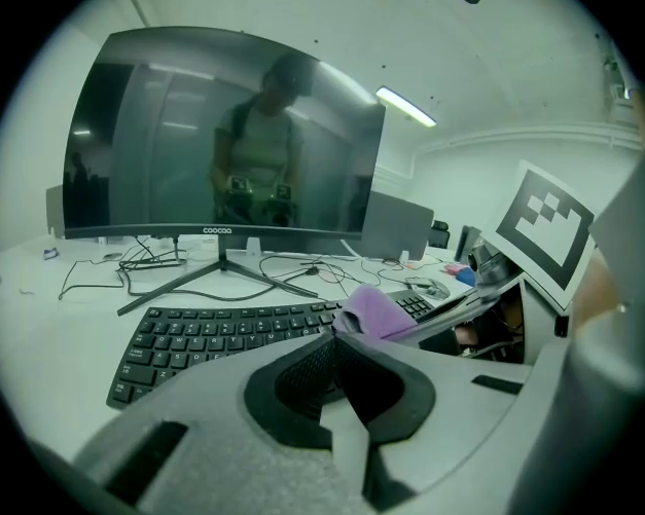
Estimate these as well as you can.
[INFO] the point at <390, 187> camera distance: 3340 mm
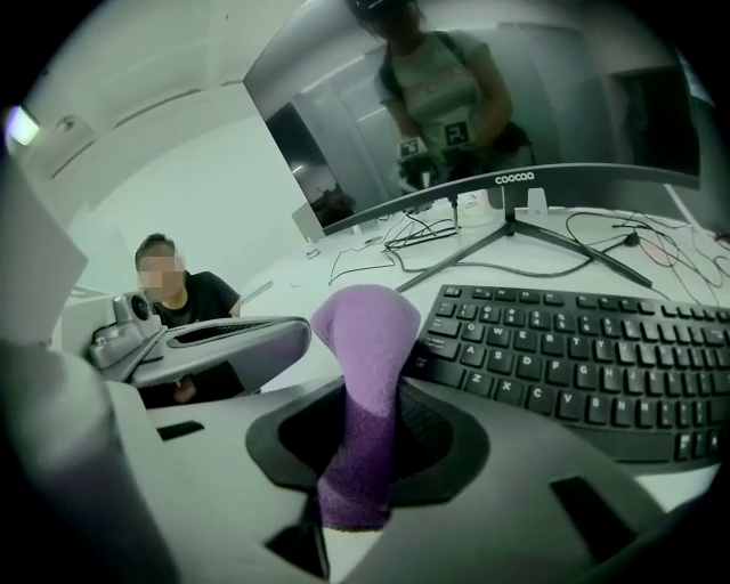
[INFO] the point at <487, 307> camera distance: 124 mm
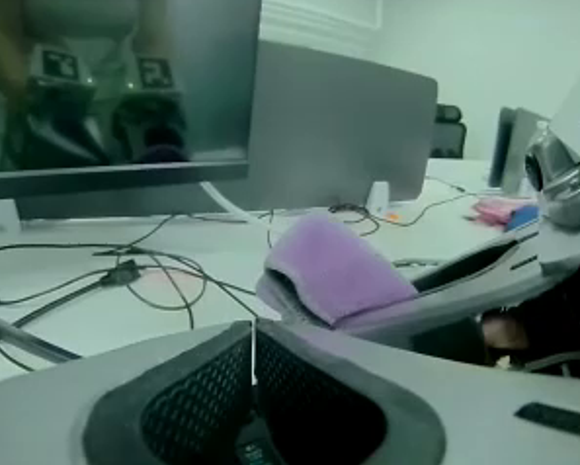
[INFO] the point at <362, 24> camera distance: 3021 mm
